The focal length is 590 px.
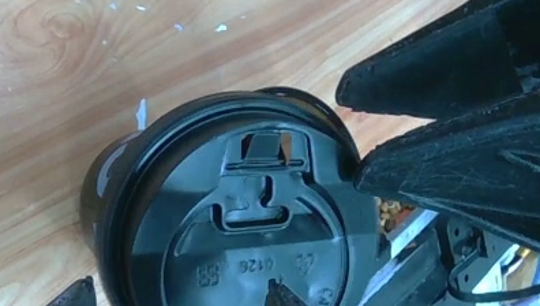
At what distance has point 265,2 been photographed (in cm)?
31.8

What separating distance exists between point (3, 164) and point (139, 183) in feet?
0.302

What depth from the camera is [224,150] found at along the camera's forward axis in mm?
160

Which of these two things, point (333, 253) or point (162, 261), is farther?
point (333, 253)

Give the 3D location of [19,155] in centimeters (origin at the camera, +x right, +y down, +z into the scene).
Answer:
(-9.9, 0.0, 22.5)

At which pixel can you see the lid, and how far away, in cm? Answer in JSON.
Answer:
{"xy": [237, 234], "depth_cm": 16.6}

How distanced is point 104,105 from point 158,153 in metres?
0.102

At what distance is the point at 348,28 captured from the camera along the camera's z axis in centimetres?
36.7

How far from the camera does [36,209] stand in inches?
9.00

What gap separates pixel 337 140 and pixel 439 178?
0.030m

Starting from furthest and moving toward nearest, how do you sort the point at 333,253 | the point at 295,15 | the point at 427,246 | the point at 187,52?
the point at 427,246 > the point at 295,15 > the point at 187,52 > the point at 333,253

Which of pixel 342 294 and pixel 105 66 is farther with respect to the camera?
pixel 105 66

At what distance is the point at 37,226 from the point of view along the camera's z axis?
0.751ft

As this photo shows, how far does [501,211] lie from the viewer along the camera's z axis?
0.575 feet

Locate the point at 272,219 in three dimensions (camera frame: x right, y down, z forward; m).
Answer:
(0.000, 0.019, 0.171)

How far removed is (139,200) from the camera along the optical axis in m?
0.156

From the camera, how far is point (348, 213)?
0.184 m
